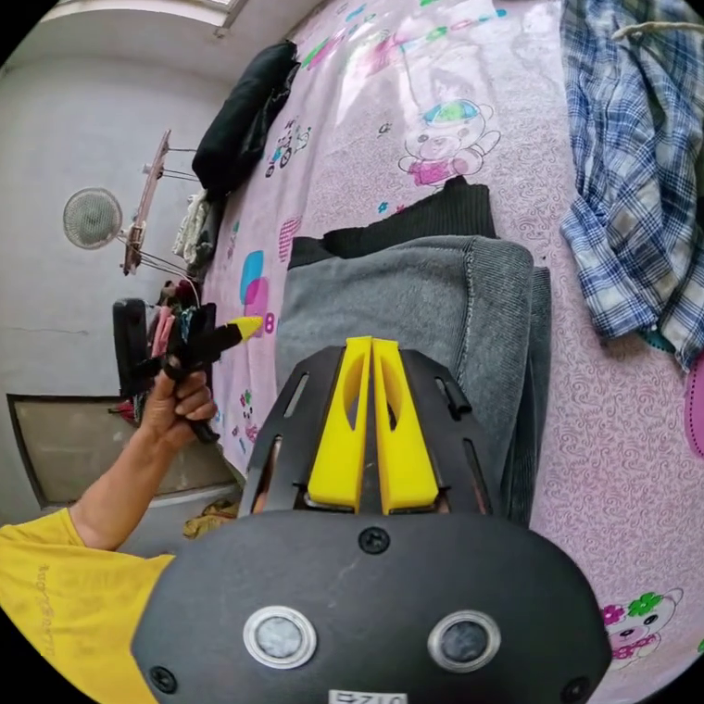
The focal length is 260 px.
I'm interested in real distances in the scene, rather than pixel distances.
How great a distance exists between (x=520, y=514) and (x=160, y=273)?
201.3cm

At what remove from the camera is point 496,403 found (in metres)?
0.143

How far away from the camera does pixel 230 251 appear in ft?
2.707

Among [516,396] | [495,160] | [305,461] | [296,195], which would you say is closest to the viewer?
[305,461]

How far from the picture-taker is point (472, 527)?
4.6 centimetres

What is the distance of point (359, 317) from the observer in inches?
9.56

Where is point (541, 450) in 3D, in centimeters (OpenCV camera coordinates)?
(15.8, 8.6, 17.5)

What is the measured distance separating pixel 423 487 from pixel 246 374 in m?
0.644

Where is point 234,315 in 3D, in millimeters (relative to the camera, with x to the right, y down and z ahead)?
(-351, -106, 730)

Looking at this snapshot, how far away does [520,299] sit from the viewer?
13.4cm

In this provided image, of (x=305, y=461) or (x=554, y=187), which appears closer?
(x=305, y=461)

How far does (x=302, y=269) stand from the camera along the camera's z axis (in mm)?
328

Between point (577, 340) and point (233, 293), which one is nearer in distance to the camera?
point (577, 340)

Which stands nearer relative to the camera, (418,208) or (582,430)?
(582,430)

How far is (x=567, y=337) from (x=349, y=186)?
0.358m

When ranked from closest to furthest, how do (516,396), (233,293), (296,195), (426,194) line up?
(516,396) → (426,194) → (296,195) → (233,293)

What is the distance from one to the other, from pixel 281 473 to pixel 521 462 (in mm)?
178

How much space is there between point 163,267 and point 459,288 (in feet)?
6.205

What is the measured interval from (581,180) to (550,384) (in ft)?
0.559

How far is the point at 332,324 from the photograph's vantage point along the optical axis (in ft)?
0.877

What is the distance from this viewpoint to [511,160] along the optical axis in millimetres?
182

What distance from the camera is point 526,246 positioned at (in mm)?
184

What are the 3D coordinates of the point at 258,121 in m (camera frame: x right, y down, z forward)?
(-0.341, -0.787, 0.653)
